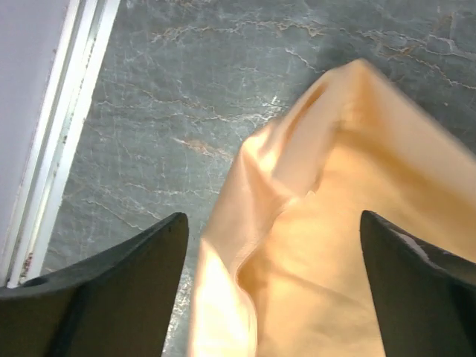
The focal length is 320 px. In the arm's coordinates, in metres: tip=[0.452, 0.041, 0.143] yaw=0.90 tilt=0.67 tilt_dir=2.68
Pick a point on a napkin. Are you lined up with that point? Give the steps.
Napkin: at (343, 224)
Where the gripper would land if lowered straight down: (294, 173)
Error right in the picture ≈ 0.041 m
Error up in the picture ≈ -0.050 m
Picture right, in the arm's axes = (cos(yaw), sin(yaw)) = (cos(0.90), sin(0.90)) = (0.622, 0.783)
Picture up, in the arm's axes = (-sin(yaw), cos(yaw)) = (-0.783, 0.622)
Move = error right × picture right + error up × picture up = 0.041 × (0.622, 0.783) + (-0.050) × (-0.783, 0.622) = (0.065, 0.001) m
Target = tip + move = (0.452, 0.041) + (0.065, 0.001) = (0.517, 0.042) m
Distance to move = √(0.065² + 0.001²) = 0.065 m
Lined up (within 0.02 m)? 0.065 ≥ 0.02, so no
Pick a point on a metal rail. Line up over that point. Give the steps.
Metal rail: at (53, 149)
Where the gripper would land if lowered straight down: (294, 173)
Error right in the picture ≈ -0.244 m
Error up in the picture ≈ 0.010 m
Picture right, in the arm's axes = (cos(yaw), sin(yaw)) = (cos(0.90), sin(0.90)) = (0.622, 0.783)
Picture up, in the arm's axes = (-sin(yaw), cos(yaw)) = (-0.783, 0.622)
Move = error right × picture right + error up × picture up = -0.244 × (0.622, 0.783) + 0.010 × (-0.783, 0.622) = (-0.160, -0.185) m
Target = tip + move = (0.452, 0.041) + (-0.160, -0.185) = (0.292, -0.144) m
Distance to move = √((-0.160)² + (-0.185)²) = 0.245 m
Lined up before moving (within 0.02 m)? 0.245 ≥ 0.02, so no
